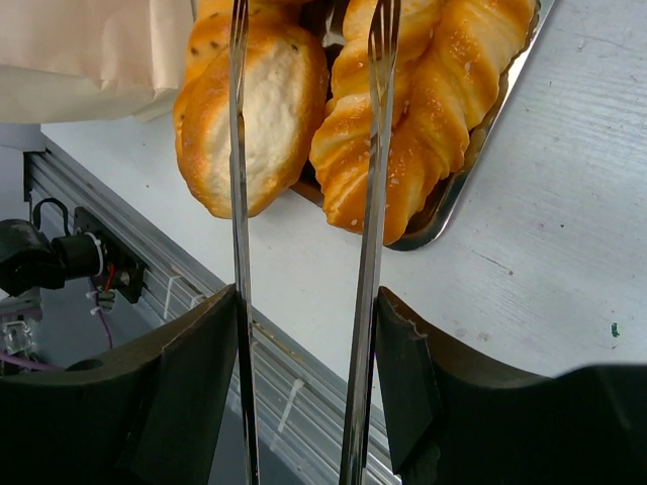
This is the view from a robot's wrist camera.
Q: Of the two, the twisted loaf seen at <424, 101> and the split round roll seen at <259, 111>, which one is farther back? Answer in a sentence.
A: Measured from the camera, the farther of the twisted loaf seen at <424, 101> and the split round roll seen at <259, 111> is the split round roll.
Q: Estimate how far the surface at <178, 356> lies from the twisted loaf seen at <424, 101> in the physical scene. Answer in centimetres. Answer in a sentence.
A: distance from the twisted loaf seen at <424, 101> to the surface at <178, 356> is roughly 19 centimetres
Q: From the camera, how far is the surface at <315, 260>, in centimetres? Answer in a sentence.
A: Relative to the camera, the surface at <315, 260> sits at a depth of 35 centimetres.
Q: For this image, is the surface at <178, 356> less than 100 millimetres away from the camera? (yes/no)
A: yes
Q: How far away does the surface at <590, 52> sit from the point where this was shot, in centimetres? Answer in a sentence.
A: In camera coordinates, the surface at <590, 52> has a depth of 21 centimetres.
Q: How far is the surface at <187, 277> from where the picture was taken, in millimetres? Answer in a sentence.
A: Looking through the camera, the surface at <187, 277> is about 484 millimetres away.
